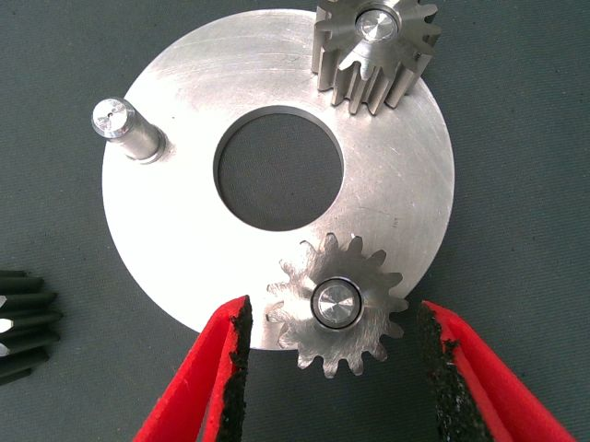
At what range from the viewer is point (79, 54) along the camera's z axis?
0.151 meters

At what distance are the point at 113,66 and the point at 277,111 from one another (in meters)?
0.073

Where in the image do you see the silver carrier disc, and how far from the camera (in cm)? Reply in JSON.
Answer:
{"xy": [176, 221], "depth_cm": 13.5}

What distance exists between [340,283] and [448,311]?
1.12 inches

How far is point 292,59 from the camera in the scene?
0.473 feet

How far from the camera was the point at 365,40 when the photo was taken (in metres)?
0.116

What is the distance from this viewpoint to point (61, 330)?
0.444 ft

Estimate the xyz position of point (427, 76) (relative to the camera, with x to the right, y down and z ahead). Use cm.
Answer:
(5.3, -6.3, 15.1)

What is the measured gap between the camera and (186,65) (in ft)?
0.470

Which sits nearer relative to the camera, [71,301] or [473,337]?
[473,337]

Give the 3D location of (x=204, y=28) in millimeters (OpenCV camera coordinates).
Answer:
(-40, -81, 146)

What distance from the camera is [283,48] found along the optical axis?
5.69 inches

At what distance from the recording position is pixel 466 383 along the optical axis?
0.068 meters

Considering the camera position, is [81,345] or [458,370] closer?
[458,370]

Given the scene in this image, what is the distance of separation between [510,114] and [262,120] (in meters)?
0.104

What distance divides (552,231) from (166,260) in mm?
152

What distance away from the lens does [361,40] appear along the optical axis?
11.6 cm

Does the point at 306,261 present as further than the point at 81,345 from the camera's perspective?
No
